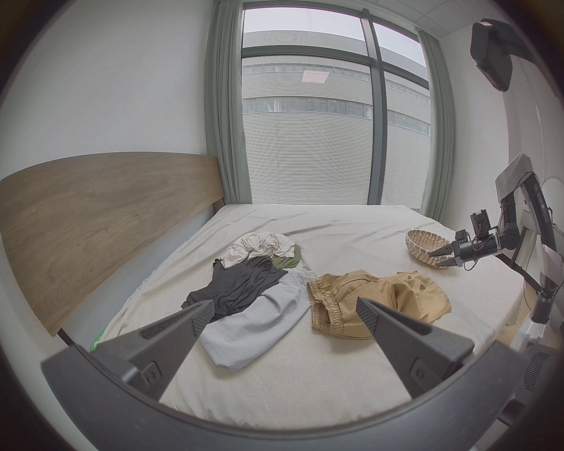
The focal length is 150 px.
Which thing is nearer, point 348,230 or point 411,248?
point 411,248

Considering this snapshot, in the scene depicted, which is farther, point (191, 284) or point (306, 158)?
point (306, 158)

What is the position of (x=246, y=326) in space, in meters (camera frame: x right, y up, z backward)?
(-0.081, -0.234, -0.309)

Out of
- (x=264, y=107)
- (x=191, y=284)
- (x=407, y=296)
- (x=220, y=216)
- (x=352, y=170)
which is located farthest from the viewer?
(x=352, y=170)

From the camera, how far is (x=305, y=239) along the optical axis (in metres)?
0.773

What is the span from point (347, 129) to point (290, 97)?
2.160ft

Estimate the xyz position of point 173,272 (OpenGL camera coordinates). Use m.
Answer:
(-0.410, -0.179, -0.490)

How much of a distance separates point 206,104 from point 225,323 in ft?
5.359

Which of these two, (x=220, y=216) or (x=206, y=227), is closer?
(x=206, y=227)

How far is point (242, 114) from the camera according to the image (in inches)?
44.64

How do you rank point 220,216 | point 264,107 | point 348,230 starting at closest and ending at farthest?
point 348,230 < point 220,216 < point 264,107

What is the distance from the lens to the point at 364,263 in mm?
570

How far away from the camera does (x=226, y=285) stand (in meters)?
0.422

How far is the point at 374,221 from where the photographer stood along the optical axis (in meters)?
1.006

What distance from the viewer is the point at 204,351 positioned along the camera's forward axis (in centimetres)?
24.9

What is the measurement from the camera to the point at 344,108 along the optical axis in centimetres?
124.2

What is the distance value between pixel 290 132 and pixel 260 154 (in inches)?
14.68

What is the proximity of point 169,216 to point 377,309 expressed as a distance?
0.860 m

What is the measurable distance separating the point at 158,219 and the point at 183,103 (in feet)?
2.828

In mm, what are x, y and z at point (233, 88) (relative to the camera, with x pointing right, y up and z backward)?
(-410, 1175, -997)

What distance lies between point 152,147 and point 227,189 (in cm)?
83.5

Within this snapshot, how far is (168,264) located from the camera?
0.525 m

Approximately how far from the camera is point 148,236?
516mm
